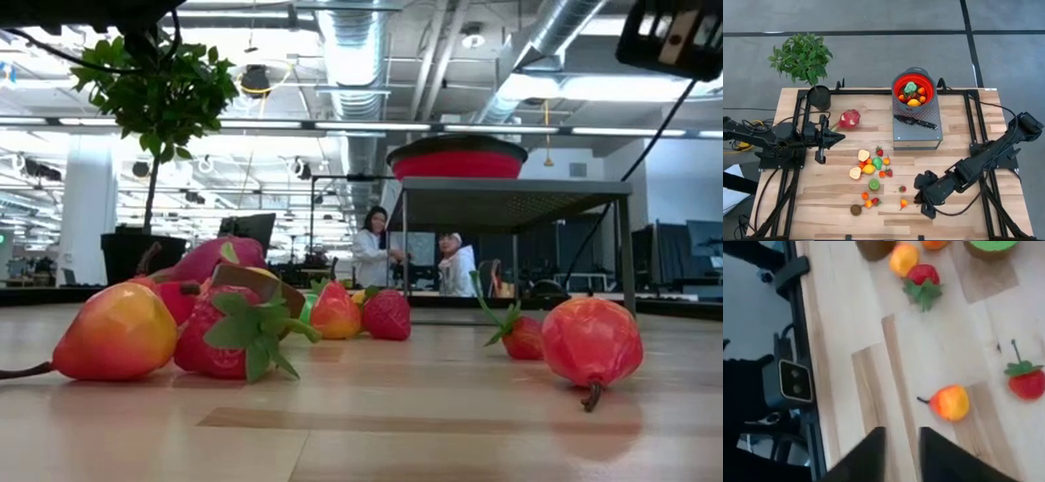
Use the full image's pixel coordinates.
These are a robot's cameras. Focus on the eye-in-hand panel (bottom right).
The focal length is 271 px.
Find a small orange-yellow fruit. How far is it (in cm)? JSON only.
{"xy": [951, 403], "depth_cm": 21.8}
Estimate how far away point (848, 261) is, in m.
0.328
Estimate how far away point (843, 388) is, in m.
0.297
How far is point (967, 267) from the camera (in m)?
0.259
